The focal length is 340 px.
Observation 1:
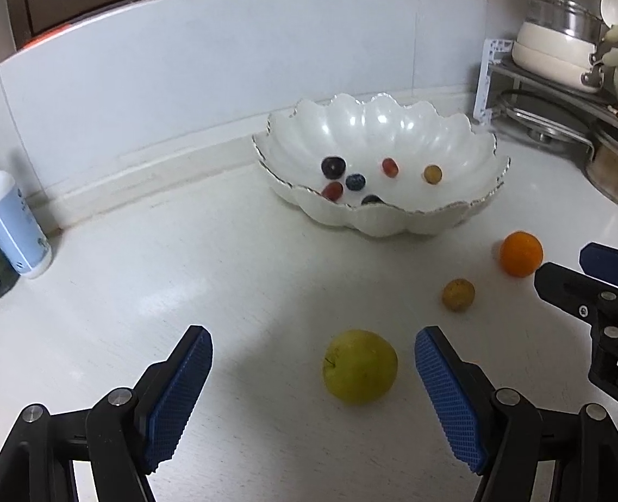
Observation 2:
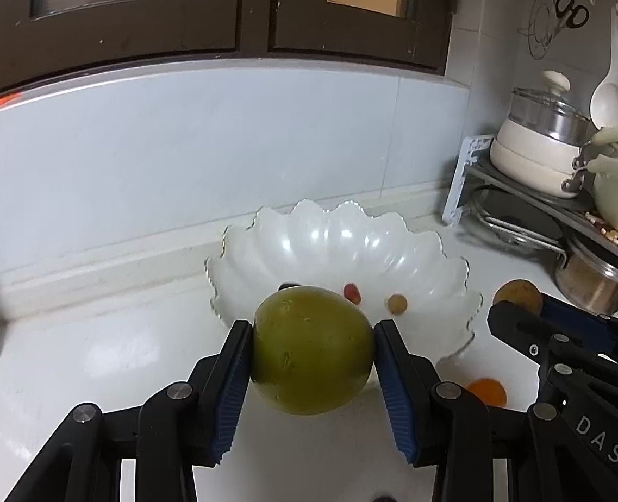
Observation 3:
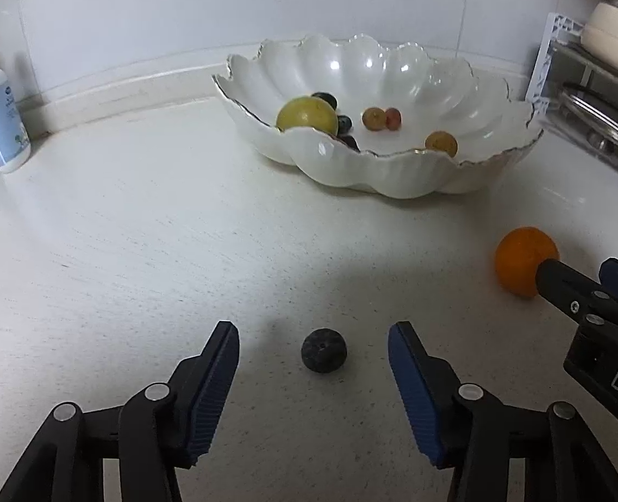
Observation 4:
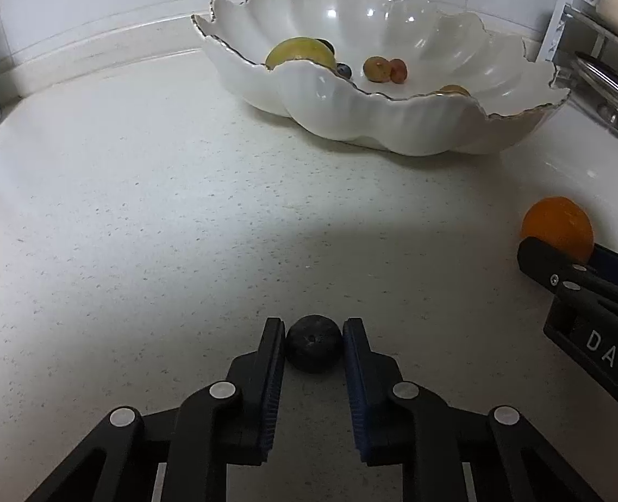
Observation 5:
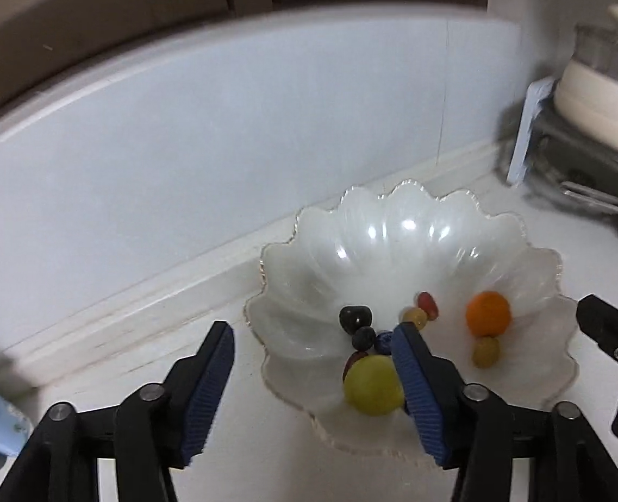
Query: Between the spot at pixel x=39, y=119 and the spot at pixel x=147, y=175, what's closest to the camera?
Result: The spot at pixel x=39, y=119.
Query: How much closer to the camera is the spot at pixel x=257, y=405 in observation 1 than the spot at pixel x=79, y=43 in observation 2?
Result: 4.4 centimeters.
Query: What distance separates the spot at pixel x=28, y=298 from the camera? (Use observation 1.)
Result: About 28.4 centimeters.
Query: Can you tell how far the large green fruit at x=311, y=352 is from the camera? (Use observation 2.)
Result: About 9.6 centimeters.
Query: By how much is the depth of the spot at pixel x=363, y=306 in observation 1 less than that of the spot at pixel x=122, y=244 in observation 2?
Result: 8.6 centimeters.
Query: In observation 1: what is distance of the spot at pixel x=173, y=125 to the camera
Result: About 38.5 centimeters.
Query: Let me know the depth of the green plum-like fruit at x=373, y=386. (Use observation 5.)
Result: About 21.8 centimeters.
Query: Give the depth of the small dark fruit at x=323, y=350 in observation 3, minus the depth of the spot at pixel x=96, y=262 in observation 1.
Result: -17.3 centimeters.
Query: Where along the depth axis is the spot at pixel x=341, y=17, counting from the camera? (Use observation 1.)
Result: About 37.6 centimeters.
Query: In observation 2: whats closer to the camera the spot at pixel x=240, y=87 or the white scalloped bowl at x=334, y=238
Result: The spot at pixel x=240, y=87.
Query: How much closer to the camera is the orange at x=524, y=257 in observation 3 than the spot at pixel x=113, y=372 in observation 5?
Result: 12.5 centimeters.
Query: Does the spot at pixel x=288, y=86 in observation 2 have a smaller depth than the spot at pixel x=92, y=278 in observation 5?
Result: No.
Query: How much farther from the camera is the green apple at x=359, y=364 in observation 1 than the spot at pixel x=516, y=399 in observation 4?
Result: 7.4 centimeters.
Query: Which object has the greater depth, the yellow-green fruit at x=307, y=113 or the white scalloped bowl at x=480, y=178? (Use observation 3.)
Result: The yellow-green fruit.
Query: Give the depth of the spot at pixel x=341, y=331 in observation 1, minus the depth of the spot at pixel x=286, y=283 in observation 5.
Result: -4.6 centimeters.
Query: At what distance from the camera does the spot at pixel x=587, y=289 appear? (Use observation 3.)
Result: About 9.9 centimeters.
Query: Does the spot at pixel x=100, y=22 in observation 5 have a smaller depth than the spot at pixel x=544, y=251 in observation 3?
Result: No.
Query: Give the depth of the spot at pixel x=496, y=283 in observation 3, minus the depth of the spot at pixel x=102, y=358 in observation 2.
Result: -9.7 centimeters.
